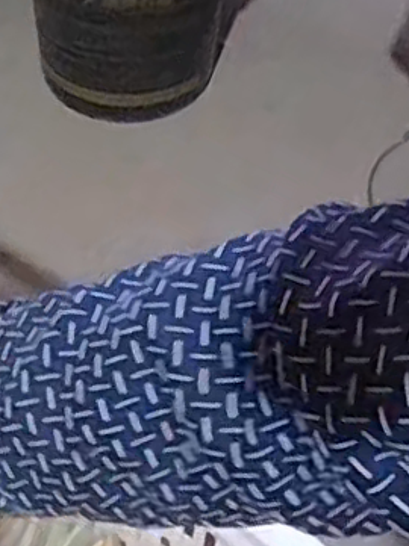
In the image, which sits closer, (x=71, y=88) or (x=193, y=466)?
(x=193, y=466)

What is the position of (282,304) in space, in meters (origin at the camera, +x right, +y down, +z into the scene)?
(0.026, 0.010, 0.300)

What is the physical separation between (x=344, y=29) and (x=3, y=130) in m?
0.703

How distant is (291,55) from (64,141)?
1.596ft

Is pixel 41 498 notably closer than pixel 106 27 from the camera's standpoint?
Yes

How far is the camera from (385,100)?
1760 millimetres

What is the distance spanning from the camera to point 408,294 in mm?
269

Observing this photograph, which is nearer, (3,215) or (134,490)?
(134,490)

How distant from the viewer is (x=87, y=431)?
1.163ft

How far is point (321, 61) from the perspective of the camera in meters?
1.743

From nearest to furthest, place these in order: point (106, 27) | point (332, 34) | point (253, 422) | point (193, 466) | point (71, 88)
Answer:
point (253, 422) < point (193, 466) < point (106, 27) < point (71, 88) < point (332, 34)

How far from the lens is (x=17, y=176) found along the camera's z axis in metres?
1.683

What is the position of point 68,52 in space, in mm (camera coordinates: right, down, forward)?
(-216, -354, 1358)

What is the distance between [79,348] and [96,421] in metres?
0.032

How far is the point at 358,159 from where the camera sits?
69.56 inches

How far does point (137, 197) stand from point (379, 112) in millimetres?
515

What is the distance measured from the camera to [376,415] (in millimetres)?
265

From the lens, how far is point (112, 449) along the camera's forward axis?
35.7 centimetres

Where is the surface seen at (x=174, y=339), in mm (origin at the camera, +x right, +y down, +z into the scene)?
(-12, 25, 334)

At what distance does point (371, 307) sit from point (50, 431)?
16.0cm

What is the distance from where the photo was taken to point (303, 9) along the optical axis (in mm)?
1742

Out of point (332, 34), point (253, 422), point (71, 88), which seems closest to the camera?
point (253, 422)
